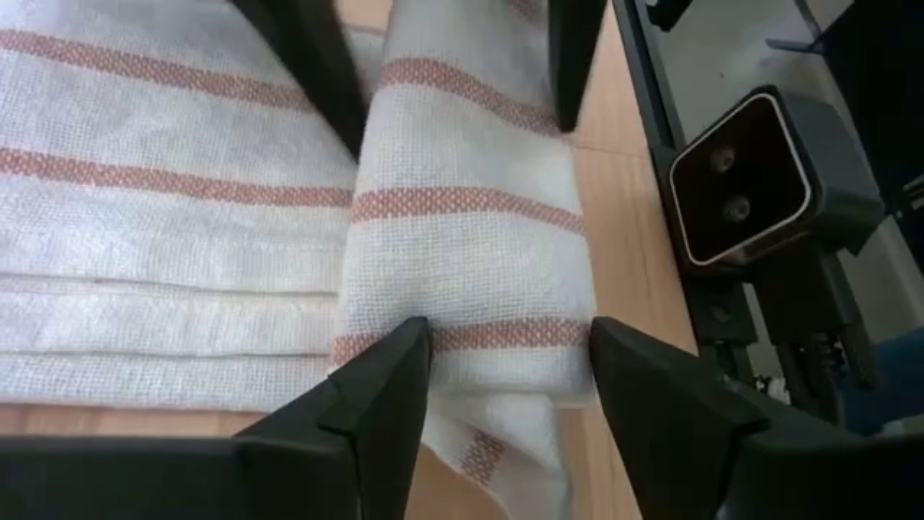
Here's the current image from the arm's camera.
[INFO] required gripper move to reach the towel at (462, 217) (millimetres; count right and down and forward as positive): [-11, -27, 14]
